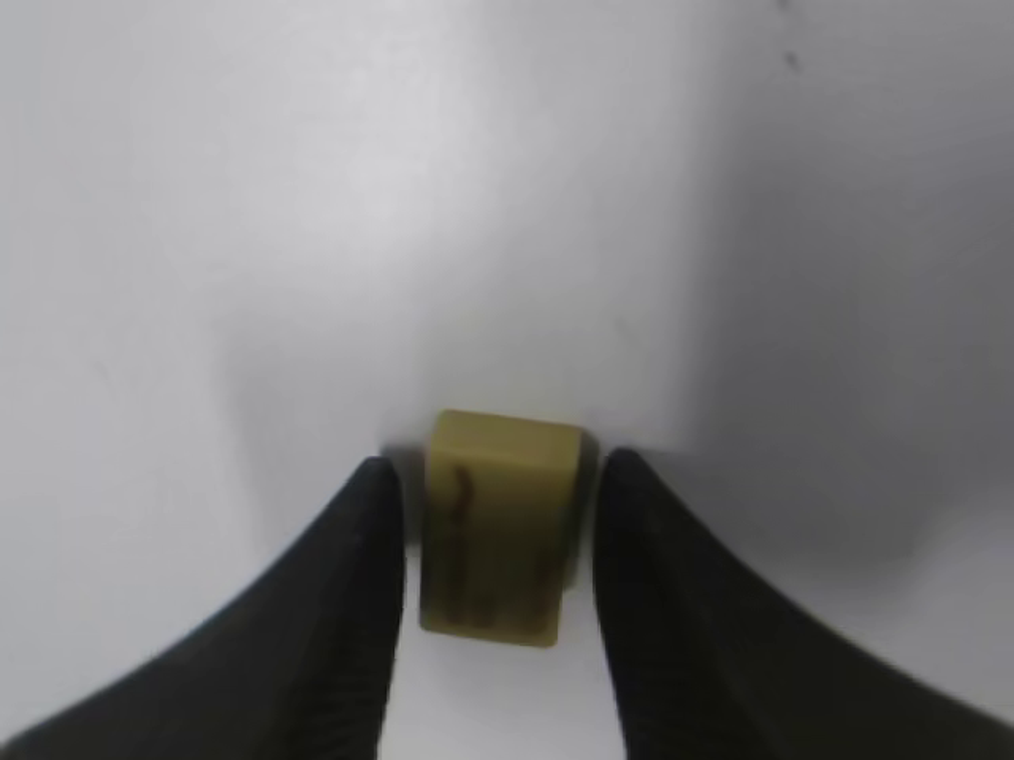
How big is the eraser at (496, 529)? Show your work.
Actual size ≈ 3.2 cm
Edges: (485, 637), (508, 417)
Apparent size = √((508 - 485)² + (637 - 417)²) = 221 px
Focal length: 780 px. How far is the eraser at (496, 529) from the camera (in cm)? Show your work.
Depth = focal length · actual size / apparent size = 780 · 3.2 / 221 = 11.3 cm
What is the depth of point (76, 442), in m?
0.121
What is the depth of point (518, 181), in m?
0.099
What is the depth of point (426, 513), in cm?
10.7
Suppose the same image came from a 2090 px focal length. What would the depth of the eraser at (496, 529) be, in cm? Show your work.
Depth = focal length · actual size / apparent size = 2090 · 3.2 / 221 = 30.3 cm
